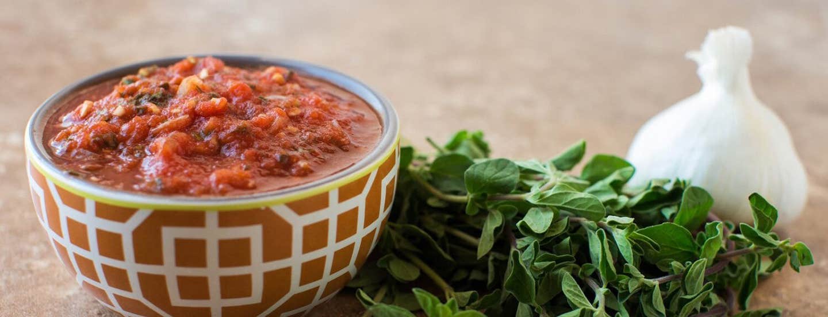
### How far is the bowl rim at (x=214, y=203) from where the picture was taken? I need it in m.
Around 0.342 metres.

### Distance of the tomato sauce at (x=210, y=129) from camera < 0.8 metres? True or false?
True.

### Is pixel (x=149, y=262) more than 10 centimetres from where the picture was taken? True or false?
True.

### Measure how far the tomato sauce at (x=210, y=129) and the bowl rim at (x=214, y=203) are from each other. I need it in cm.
Approximately 3.7 centimetres.

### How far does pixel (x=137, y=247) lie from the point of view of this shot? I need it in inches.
Somewhere near 13.7 inches.

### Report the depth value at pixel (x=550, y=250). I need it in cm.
40.1 centimetres or so.

